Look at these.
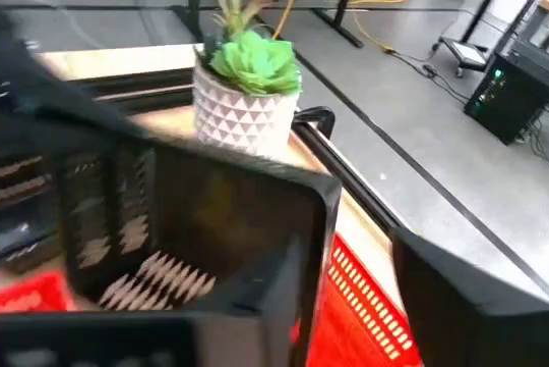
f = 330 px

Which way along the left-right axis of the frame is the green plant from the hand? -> left
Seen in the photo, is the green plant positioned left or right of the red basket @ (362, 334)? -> left
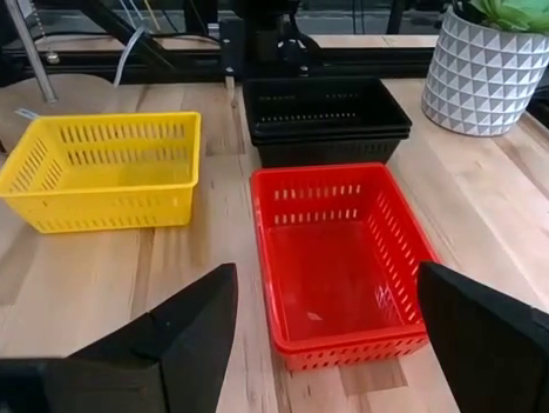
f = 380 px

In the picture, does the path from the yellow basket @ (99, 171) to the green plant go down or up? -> up
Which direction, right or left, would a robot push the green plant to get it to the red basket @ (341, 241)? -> left
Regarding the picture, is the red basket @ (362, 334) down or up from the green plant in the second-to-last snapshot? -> down
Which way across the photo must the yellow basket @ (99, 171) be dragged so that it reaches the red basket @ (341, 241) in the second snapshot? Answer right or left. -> right
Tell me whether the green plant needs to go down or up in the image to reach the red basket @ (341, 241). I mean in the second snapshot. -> down
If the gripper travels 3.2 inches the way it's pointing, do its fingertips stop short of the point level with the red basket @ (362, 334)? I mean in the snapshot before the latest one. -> Yes.
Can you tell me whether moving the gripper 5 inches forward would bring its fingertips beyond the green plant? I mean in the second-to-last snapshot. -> No.
